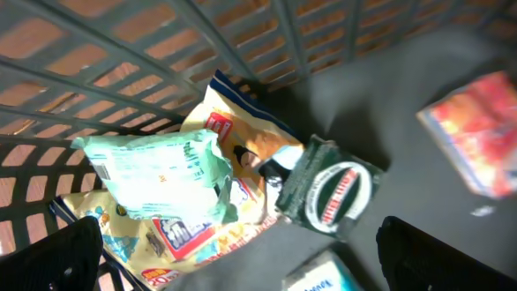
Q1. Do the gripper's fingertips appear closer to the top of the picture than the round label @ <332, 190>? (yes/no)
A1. No.

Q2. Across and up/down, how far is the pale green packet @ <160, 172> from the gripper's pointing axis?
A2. Shift 48 millimeters to the left and 30 millimeters down.

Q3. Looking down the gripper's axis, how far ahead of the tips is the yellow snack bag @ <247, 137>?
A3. Approximately 103 millimeters.

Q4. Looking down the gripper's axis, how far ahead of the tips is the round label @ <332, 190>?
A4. Approximately 95 millimeters.

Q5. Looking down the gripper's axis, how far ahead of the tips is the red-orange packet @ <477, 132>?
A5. Approximately 101 millimeters.

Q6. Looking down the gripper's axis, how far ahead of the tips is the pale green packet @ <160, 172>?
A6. Approximately 81 millimeters.

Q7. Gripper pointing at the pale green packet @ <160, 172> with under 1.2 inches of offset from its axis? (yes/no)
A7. No.

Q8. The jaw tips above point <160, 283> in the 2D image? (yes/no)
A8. Yes.

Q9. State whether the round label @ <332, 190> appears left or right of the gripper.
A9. My answer: right.

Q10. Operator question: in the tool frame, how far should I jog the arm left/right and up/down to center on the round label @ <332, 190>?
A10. The alignment correction needed for the round label @ <332, 190> in the end effector's frame is 69 millimeters to the right and 55 millimeters down.

